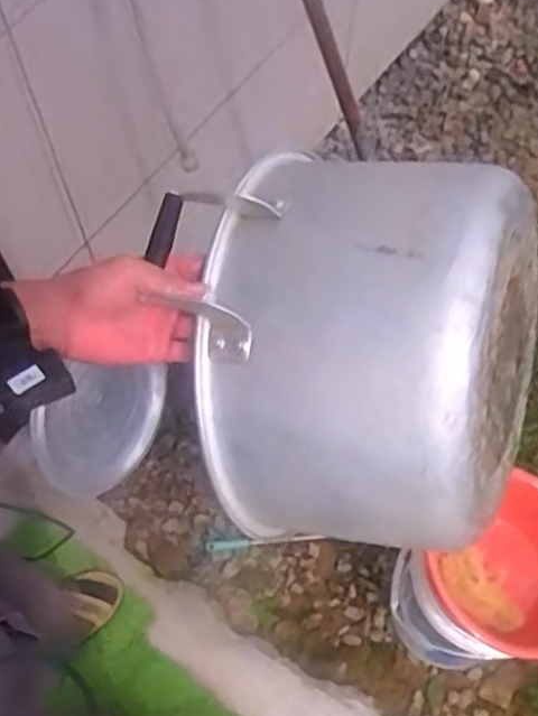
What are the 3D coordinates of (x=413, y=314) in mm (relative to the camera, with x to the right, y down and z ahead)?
(104, -27, 547)

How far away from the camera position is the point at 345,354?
1.857 feet

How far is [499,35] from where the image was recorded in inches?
83.30

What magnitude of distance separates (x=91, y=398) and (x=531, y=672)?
41.08 inches

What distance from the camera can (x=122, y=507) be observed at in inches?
60.37

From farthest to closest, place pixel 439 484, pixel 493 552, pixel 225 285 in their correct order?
pixel 493 552 → pixel 225 285 → pixel 439 484

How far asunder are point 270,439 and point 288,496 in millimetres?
56

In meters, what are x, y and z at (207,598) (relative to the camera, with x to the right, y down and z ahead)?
(-0.118, 0.466, 1.368)

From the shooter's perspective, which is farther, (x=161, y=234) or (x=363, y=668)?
(x=363, y=668)

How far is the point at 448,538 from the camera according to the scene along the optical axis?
0.60 metres

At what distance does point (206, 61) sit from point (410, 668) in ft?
3.85

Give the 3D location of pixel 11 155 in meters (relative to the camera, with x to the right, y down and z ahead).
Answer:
(-0.333, -0.251, 1.044)

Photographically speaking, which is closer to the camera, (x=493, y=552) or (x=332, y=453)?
(x=332, y=453)

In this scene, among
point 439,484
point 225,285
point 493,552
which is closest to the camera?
point 439,484

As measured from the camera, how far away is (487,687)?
1.40 meters

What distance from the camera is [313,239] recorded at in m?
0.61

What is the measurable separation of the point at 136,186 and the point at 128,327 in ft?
2.55

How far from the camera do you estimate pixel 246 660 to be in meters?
1.30

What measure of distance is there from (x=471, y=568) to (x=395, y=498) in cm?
72.2

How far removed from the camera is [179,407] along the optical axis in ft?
5.10

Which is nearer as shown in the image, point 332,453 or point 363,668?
point 332,453

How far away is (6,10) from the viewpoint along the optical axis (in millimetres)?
934

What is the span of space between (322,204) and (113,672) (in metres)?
1.00
